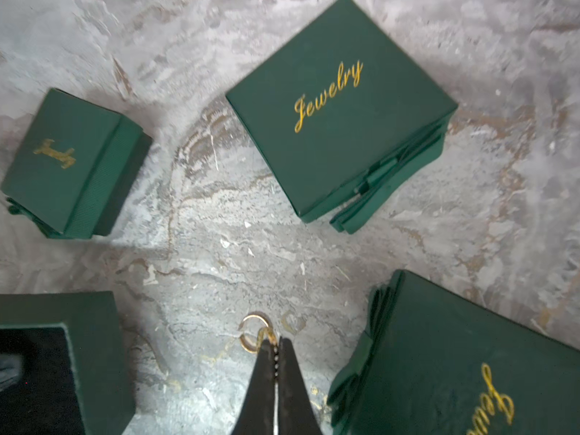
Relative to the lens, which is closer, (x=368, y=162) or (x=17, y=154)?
(x=368, y=162)

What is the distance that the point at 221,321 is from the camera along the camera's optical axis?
0.154 metres

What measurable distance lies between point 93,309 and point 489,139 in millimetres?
242

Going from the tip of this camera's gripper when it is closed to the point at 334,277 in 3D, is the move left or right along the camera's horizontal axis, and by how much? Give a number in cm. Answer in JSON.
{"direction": "right", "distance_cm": 3.0}

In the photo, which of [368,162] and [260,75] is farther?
[260,75]

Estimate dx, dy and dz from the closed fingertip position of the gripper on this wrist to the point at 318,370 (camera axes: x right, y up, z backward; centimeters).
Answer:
(2.0, -3.0, -4.1)

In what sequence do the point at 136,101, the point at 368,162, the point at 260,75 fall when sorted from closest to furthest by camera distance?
the point at 368,162
the point at 260,75
the point at 136,101

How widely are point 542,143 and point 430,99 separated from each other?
73 millimetres

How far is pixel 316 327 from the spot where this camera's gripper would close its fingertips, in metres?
0.050

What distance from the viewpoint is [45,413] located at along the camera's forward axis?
0.140m

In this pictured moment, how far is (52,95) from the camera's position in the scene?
180 mm

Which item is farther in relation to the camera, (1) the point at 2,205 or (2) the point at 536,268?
(1) the point at 2,205

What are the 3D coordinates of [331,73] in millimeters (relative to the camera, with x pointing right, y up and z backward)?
(22, 71, -129)

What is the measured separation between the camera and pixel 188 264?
16.7 cm

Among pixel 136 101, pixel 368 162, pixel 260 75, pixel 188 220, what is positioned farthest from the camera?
pixel 136 101

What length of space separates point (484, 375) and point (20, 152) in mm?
316

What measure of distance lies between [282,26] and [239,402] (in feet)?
0.806

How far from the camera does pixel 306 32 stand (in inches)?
5.42

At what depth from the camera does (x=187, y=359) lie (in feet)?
0.506

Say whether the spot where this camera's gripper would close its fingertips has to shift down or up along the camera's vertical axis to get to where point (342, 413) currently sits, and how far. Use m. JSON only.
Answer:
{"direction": "down", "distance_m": 0.036}

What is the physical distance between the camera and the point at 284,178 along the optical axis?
0.123m

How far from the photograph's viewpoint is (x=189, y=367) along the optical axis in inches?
6.02

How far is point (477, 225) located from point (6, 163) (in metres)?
0.407

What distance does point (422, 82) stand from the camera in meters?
0.117

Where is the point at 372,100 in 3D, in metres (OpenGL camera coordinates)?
(0.040, 0.054, -0.122)

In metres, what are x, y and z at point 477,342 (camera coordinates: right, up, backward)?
(0.080, -0.050, -0.108)

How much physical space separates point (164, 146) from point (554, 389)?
0.252m
